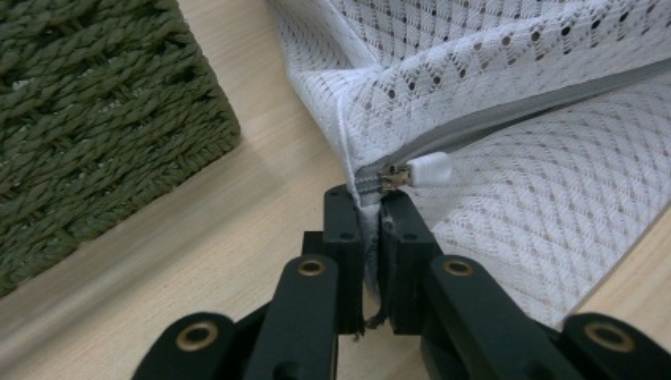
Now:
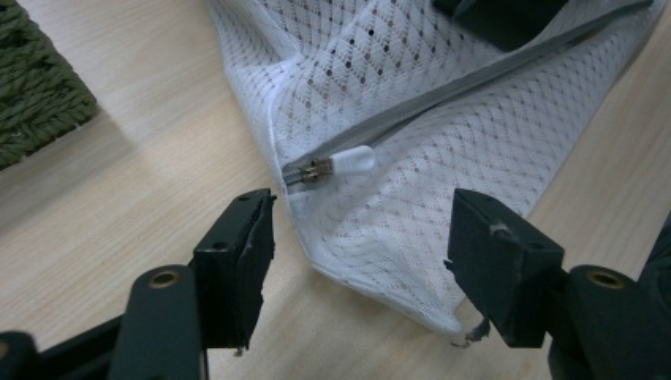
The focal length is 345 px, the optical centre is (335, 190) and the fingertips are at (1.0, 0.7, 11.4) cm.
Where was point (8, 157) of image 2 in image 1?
[163, 188]
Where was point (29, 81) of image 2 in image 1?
[191, 115]
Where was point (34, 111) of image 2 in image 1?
[190, 143]
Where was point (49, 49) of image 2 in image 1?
[213, 83]
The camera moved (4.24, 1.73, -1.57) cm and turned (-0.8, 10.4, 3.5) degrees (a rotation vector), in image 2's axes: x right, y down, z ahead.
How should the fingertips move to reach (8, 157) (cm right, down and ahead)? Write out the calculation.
In image 1: (163, 188)
Lens distortion: small
Without the rotation = (163, 188) rotated by (0.8, -10.4, -3.5) degrees = (76, 196)
Disparity in x = 76 - 8 = 68 px
Pixels from centre = 76 - 335 = -259 px
Depth = (focal length · move right - pixels from centre · move ahead) / disparity = (345 · 4.24 - (-259) · (-1.57)) / 68 = (1462.8 - 406.63) / 68 = 1056.17 / 68 = 15.5 cm
Right of the camera ≈ -14.9 cm
Down from the camera ≈ -1.5 cm
Offset = (right, down, depth) - fingertips = (-14.9, -1.5, 15.5) - (1.0, 0.7, 11.4) = (-15.9, -2.2, 4.1) cm
If I closed now, would that point be between the fingertips? no
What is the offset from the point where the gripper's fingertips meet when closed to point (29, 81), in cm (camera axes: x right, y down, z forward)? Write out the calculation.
In image 1: (191, 115)
Lens distortion: small
Without the rotation = (191, 115) rotated by (0.8, -10.4, -3.5) degrees = (105, 114)
Disparity in x = 105 - 29 = 76 px
Pixels from centre = 105 - 335 = -230 px
Depth = (focal length · move right - pixels from centre · move ahead) / disparity = (345 · 4.24 - (-230) · (-1.57)) / 76 = (1462.8 - 361.1) / 76 = 1101.7 / 76 = 14.5 cm
Right of the camera = (x - centre x) · depth / focal length = (29 - 335) · 14.5 / 345 = -12.9 cm
Down from the camera = (y - centre y) · depth / focal length = (81 - 190) · 14.5 / 345 = -4.6 cm
Offset = (right, down, depth) - fingertips = (-12.9, -4.6, 14.5) - (1.0, 0.7, 11.4) = (-13.9, -5.3, 3.1) cm
If I closed now, would that point be between the fingertips? no
